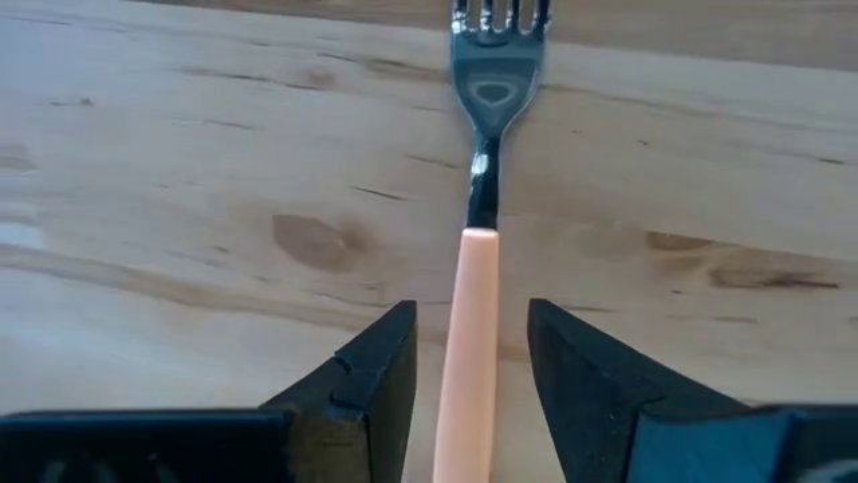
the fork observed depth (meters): 0.13
